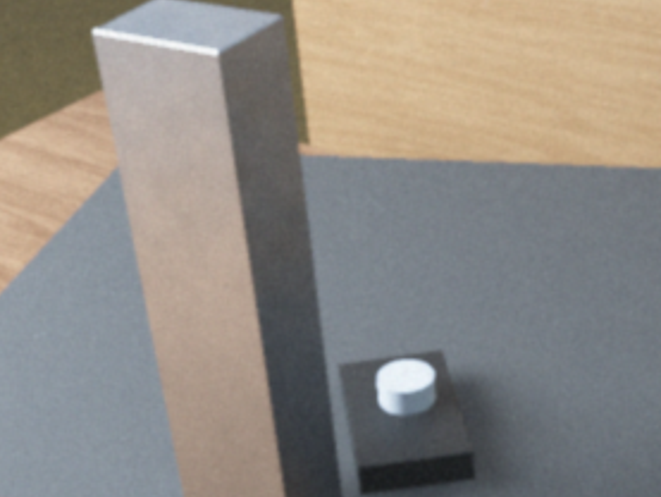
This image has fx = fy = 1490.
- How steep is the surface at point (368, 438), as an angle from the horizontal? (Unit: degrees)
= 0
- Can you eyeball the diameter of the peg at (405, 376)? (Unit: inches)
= 1.1
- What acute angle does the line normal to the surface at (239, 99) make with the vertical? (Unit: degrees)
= 90
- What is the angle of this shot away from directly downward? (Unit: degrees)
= 62
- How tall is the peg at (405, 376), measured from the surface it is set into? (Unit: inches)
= 0.6
